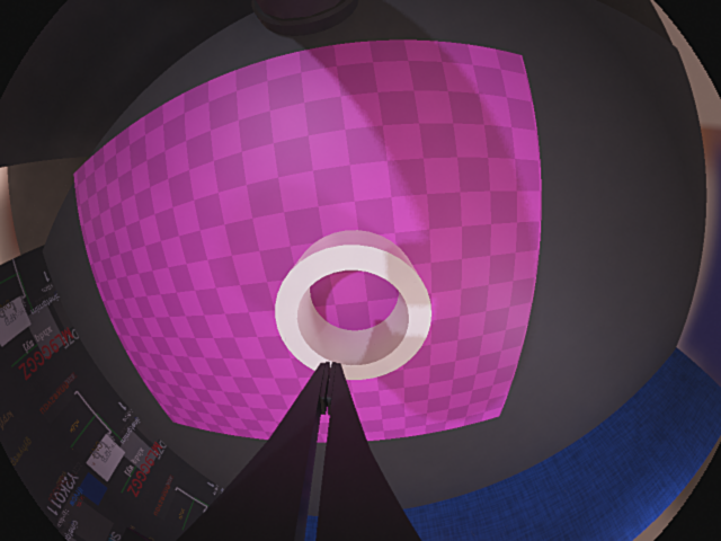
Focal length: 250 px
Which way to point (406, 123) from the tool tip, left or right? right
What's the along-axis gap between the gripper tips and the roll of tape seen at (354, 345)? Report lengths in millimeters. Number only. 84
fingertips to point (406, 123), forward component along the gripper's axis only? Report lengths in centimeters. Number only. 9.9
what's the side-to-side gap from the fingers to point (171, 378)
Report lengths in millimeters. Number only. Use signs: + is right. -252
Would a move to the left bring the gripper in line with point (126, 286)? Yes.
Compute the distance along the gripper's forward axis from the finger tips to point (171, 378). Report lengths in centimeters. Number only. 11.2
